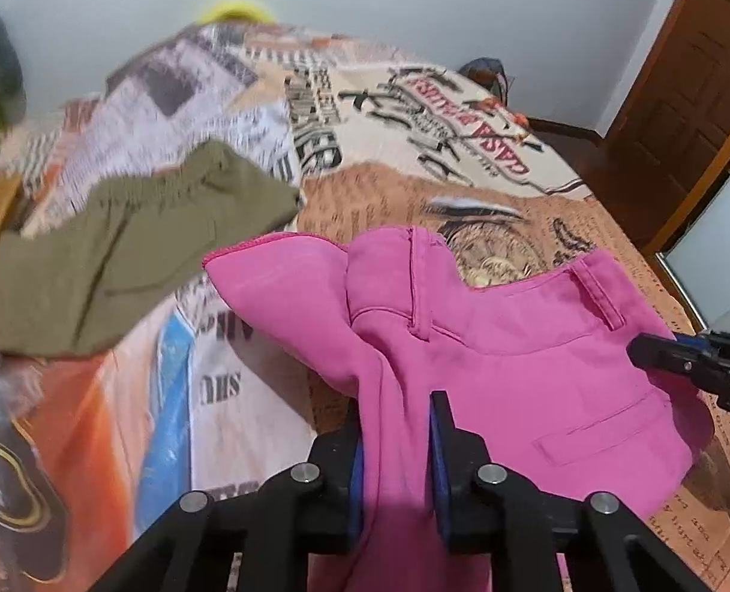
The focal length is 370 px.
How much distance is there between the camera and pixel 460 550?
0.061 meters

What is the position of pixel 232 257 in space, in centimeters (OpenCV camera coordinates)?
(-5.8, -1.7, 15.3)

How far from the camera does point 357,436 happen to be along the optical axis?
0.093m

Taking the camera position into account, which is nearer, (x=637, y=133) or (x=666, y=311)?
(x=666, y=311)

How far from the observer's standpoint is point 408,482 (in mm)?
90

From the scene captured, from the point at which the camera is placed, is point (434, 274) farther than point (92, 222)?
No

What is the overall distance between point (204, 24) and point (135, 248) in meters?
0.507

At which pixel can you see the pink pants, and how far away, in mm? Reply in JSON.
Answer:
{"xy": [495, 380], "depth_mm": 154}

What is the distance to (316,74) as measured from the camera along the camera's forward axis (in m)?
0.499

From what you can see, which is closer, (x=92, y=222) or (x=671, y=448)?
(x=671, y=448)

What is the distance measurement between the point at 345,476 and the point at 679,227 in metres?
1.522

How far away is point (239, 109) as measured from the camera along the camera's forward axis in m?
0.435

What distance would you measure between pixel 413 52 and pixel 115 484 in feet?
5.393

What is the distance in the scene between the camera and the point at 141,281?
0.919 ft

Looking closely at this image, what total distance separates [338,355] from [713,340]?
23.2 centimetres

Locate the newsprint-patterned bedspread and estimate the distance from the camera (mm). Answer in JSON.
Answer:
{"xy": [447, 123], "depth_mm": 451}

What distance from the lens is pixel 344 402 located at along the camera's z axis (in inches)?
6.65

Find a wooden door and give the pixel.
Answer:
(717, 75)

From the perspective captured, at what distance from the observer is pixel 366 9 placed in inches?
43.17

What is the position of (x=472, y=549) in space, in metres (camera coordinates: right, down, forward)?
(0.021, 0.052, 0.060)
